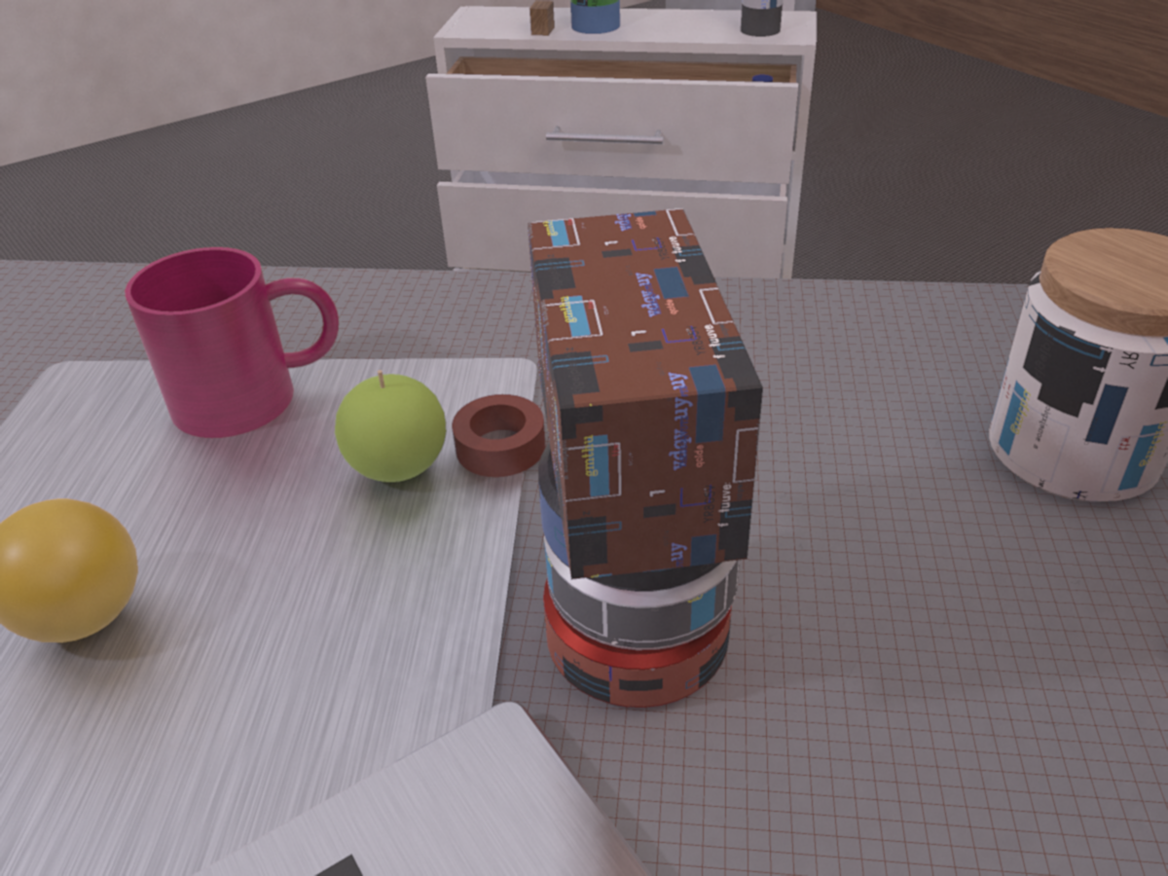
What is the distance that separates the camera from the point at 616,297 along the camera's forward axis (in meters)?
0.362

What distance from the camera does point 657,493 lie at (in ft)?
1.119

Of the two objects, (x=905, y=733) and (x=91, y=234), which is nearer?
(x=905, y=733)

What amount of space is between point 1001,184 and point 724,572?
2840 mm

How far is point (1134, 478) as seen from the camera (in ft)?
1.699

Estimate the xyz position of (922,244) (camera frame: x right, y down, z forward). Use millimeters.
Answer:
(885, -505, 2644)

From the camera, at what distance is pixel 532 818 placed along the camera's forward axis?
15.35 inches

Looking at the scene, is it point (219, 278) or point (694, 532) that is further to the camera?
point (219, 278)

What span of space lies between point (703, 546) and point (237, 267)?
0.379 metres

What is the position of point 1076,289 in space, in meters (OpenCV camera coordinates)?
(0.232, -0.070, 0.477)

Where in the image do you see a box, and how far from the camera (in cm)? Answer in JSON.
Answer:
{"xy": [642, 394], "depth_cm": 31.6}

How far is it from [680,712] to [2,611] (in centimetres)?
30.2

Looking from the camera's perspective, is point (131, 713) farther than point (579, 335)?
Yes

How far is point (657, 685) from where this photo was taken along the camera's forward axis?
431mm

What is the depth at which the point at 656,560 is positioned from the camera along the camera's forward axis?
14.22 inches

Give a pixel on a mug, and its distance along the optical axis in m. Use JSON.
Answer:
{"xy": [222, 343], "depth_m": 0.564}

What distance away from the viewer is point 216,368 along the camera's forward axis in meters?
0.571

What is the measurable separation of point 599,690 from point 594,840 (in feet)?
0.234

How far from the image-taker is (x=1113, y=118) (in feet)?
10.596
